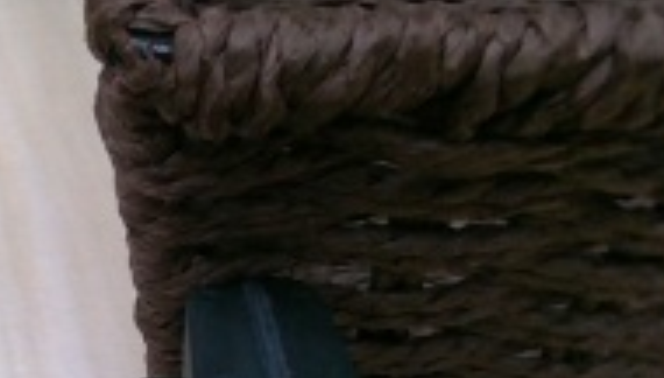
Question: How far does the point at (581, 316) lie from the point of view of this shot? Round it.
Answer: 12 cm or so.

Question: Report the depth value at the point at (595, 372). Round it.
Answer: I'd estimate 14 cm.

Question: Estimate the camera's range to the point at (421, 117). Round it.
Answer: Looks like 9 cm.

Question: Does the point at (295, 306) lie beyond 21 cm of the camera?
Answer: Nope

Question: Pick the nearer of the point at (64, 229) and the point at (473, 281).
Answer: Going with the point at (473, 281).

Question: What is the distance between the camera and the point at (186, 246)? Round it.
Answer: Approximately 9 cm.

